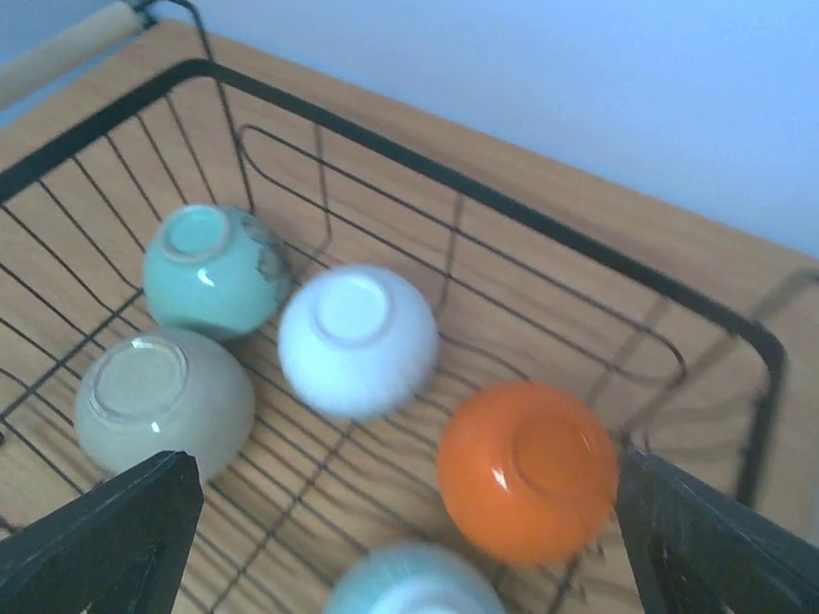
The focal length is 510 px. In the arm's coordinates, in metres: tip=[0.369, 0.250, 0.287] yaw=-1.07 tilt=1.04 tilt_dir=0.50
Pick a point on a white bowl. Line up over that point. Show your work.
White bowl: pixel (356, 329)
Where the gripper would land: (407, 580)
Gap right in the picture ≈ -0.034 m
Gap up in the picture ≈ 0.144 m
Picture right, in the arm's axes = (cos(yaw), sin(yaw)) = (cos(-1.07), sin(-1.07)) = (0.480, -0.877)
Picture up, in the arm's axes = (-sin(yaw), cos(yaw)) = (0.877, 0.480)
Move = gap right × picture right + gap up × picture up = -0.034 × (0.480, -0.877) + 0.144 × (0.877, 0.480) = (0.110, 0.099) m
New position = tip + move = (0.369, 0.250) + (0.110, 0.099) = (0.479, 0.349) m
Distance to move = √(0.110² + 0.099²) = 0.148 m
Lined up already (within 0.02 m)? 0.148 ≥ 0.02, so no
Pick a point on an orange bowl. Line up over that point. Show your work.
Orange bowl: pixel (527, 457)
Where the gripper would land: (407, 580)
Gap right in the picture ≈ 0.069 m
Gap up in the picture ≈ 0.062 m
Picture right, in the arm's axes = (cos(yaw), sin(yaw)) = (cos(-1.07), sin(-1.07)) = (0.480, -0.877)
Picture up, in the arm's axes = (-sin(yaw), cos(yaw)) = (0.877, 0.480)
Move = gap right × picture right + gap up × picture up = 0.069 × (0.480, -0.877) + 0.062 × (0.877, 0.480) = (0.087, -0.031) m
New position = tip + move = (0.369, 0.250) + (0.087, -0.031) = (0.456, 0.219) m
Distance to move = √(0.087² + (-0.031)²) = 0.092 m
Lined up already (within 0.02 m)? 0.092 ≥ 0.02, so no
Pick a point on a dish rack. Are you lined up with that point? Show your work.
Dish rack: pixel (320, 491)
Where the gripper would land: (407, 580)
Gap right in the picture ≈ -0.062 m
Gap up in the picture ≈ 0.061 m
Picture right, in the arm's axes = (cos(yaw), sin(yaw)) = (cos(-1.07), sin(-1.07)) = (0.480, -0.877)
Picture up, in the arm's axes = (-sin(yaw), cos(yaw)) = (0.877, 0.480)
Move = gap right × picture right + gap up × picture up = -0.062 × (0.480, -0.877) + 0.061 × (0.877, 0.480) = (0.024, 0.084) m
New position = tip + move = (0.369, 0.250) + (0.024, 0.084) = (0.393, 0.334) m
Distance to move = √(0.024² + 0.084²) = 0.087 m
Lined up (within 0.02 m)? 0.087 ≥ 0.02, so no
